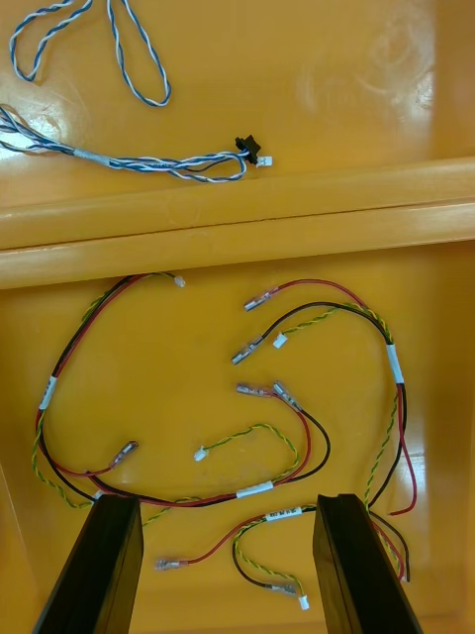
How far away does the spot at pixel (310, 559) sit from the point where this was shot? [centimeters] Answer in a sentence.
Seen from the camera, the spot at pixel (310, 559) lies at a depth of 26.7 cm.
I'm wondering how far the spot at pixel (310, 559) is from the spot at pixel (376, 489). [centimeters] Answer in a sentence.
The distance from the spot at pixel (376, 489) to the spot at pixel (310, 559) is 6.9 cm.
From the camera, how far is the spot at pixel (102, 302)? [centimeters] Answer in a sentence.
Relative to the camera, the spot at pixel (102, 302) sits at a depth of 22.1 cm.
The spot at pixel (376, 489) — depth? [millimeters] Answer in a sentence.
In this image, the depth of the spot at pixel (376, 489) is roughly 252 mm.
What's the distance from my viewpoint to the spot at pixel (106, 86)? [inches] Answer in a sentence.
From the viewpoint of this photo, the spot at pixel (106, 86) is 7.6 in away.
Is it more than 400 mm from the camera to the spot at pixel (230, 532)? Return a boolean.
False
